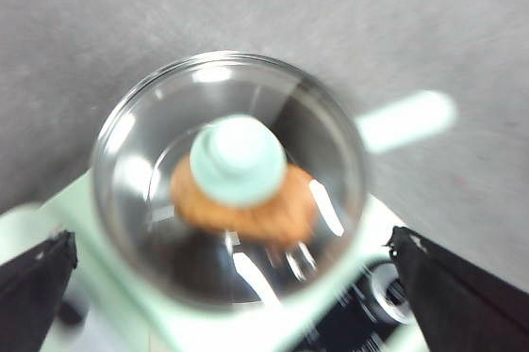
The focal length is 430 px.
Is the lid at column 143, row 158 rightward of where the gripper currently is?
Nope
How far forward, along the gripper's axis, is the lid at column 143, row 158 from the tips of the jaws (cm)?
13.4 centimeters
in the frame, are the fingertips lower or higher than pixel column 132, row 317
Higher
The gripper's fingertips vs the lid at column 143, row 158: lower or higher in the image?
Lower
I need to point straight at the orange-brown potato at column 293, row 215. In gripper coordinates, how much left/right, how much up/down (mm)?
Right: 32 millimeters; down: 53 millimeters
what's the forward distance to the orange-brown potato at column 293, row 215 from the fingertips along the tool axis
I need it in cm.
10.5 centimeters
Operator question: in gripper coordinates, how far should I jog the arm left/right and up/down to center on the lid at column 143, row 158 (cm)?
Left: 5.6 centimeters; down: 3.1 centimeters
